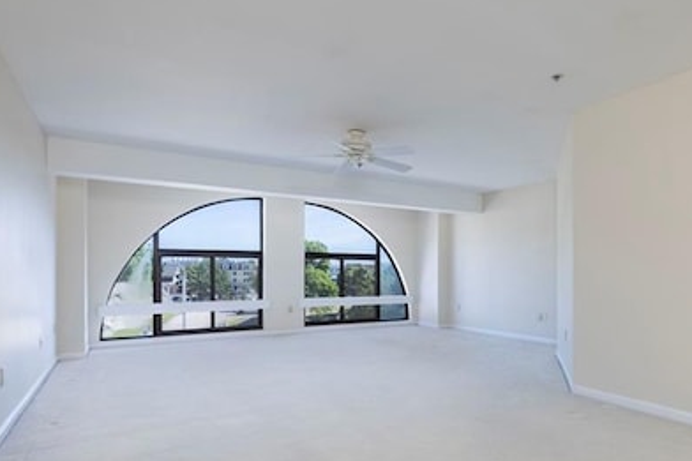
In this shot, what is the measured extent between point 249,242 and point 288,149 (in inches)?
118

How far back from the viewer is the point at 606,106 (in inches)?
150

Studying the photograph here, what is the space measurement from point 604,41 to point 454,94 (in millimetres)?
1293

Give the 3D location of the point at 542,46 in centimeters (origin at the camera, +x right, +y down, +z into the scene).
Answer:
(125, -115, 305)

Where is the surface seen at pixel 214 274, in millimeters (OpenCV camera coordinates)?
(-2004, 738, 8249)

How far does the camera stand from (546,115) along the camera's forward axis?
429 centimetres

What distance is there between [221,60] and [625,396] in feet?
12.5

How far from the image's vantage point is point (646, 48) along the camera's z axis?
293 centimetres

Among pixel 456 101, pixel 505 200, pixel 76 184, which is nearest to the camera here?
pixel 456 101

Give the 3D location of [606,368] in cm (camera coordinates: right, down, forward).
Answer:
(210, 111, 360)

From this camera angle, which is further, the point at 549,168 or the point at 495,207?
the point at 495,207

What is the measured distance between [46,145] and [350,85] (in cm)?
356

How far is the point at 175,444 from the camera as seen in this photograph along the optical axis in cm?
310

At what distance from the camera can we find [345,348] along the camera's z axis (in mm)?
6664

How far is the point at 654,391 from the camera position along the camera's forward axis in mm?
3199

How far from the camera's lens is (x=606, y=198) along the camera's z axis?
12.3ft

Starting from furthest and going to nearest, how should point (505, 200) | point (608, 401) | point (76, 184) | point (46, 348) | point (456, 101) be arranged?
point (505, 200) > point (76, 184) > point (46, 348) > point (456, 101) > point (608, 401)

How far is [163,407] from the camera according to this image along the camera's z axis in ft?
13.2

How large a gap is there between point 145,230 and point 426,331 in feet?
15.2

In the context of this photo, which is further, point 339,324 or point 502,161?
point 339,324

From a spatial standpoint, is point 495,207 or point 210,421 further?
point 495,207

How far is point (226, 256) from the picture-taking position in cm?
835

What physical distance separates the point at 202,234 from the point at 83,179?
1.86 metres
